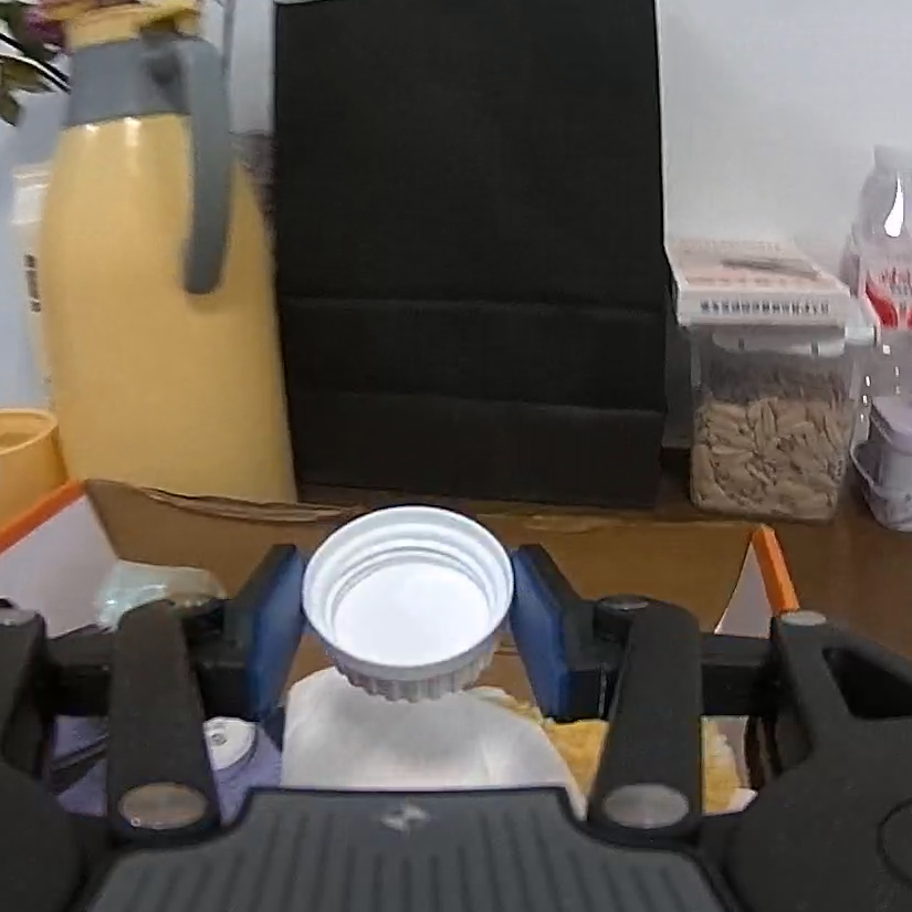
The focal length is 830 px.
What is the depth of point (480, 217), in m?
0.494
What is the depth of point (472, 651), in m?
0.116
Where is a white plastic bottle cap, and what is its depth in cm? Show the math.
Pixel: (408, 594)
Endpoints: (368, 690), (439, 509)
Apparent size = √((439 - 368)² + (690 - 509)²) = 194 px
Actual size ≈ 3.1 cm
Distance from the camera = focal length · actual size / apparent size = 830 · 3.1 / 194 = 13.3 cm
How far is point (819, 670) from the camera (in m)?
0.073
